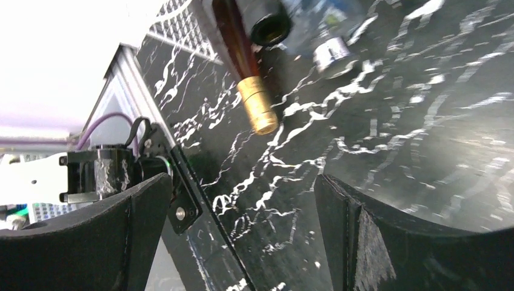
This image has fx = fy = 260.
Sorting the wine bottle @ (216, 14) and the white label @ (331, 51) by pixel x in descending order, which comes first, the wine bottle @ (216, 14) or the white label @ (331, 51)?
1: the white label
2: the wine bottle
-> 1: the white label
If I want to set a napkin beside the white label @ (331, 51) on the side away from the wine bottle @ (216, 14), which side of the white label @ (331, 51) is that in the image, right or left?
1: left
2: right
-> 2: right
